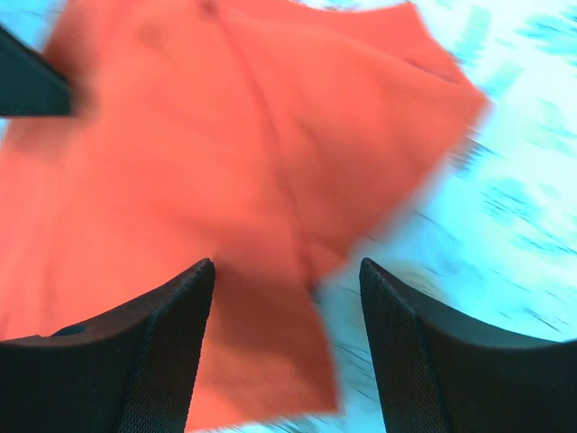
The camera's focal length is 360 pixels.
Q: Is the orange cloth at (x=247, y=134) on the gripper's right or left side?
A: left
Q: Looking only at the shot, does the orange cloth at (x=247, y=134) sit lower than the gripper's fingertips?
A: no
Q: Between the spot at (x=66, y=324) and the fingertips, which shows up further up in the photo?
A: the fingertips
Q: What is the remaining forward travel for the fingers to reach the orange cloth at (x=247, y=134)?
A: ~5.5 centimeters
